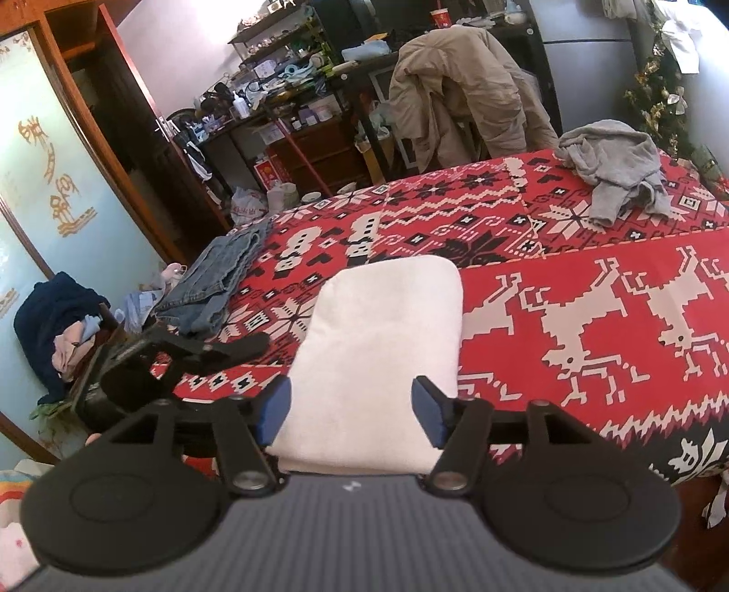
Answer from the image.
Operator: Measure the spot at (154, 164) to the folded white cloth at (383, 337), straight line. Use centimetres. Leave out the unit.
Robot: 244.3
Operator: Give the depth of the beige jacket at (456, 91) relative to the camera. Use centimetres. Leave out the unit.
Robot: 96.6
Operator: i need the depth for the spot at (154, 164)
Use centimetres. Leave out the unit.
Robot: 198.4
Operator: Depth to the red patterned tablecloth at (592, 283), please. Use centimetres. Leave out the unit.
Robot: 27.1
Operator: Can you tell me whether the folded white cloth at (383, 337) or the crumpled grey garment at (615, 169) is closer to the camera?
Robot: folded white cloth
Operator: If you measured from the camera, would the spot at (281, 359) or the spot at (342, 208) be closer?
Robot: spot at (281, 359)
